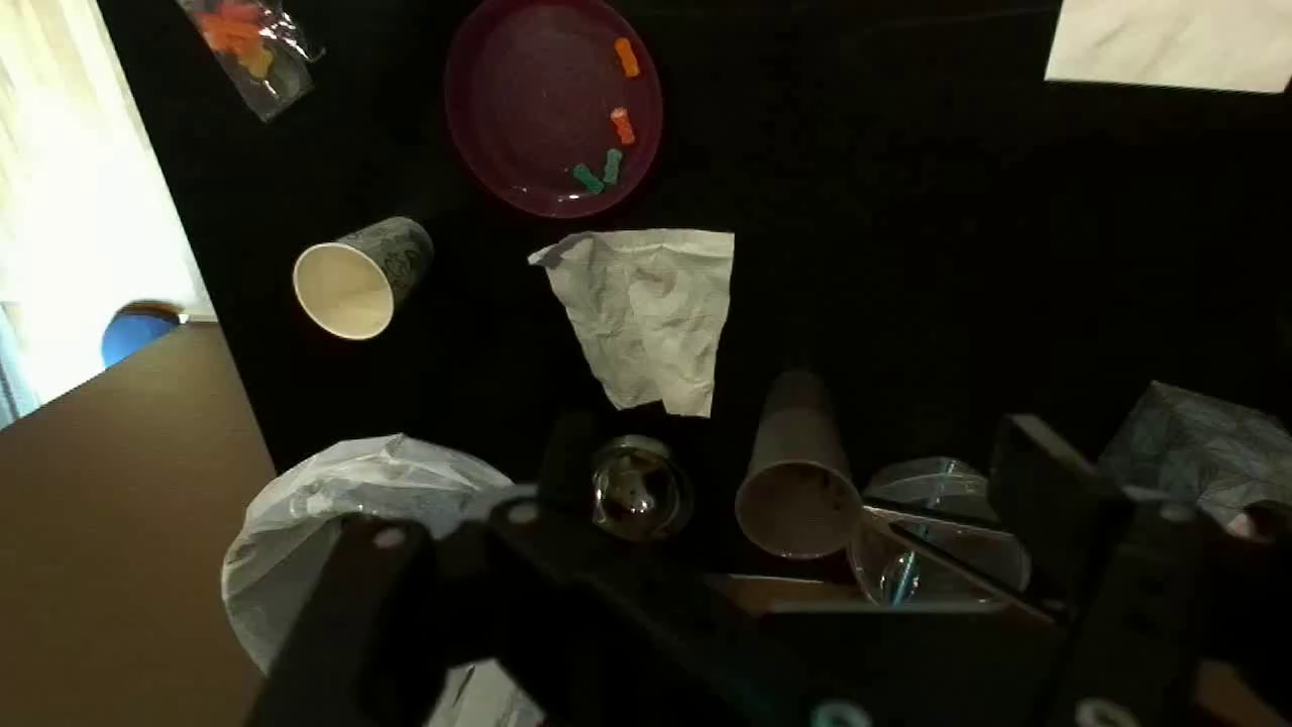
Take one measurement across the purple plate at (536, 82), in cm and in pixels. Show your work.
Actual size: about 18.3 cm
Edges: (447, 109), (661, 109)
Size in the image = 661 - 447 = 214 px
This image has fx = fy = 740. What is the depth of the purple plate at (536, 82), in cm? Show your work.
Depth = focal length * actual size / size in the image = 740 * 18.3 / 214 = 63.3 cm
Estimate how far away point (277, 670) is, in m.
0.08
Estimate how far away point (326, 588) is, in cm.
9.6
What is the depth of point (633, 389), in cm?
74.0
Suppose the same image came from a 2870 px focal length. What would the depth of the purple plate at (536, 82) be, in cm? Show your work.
Depth = focal length * actual size / size in the image = 2870 * 18.3 / 214 = 245.4 cm
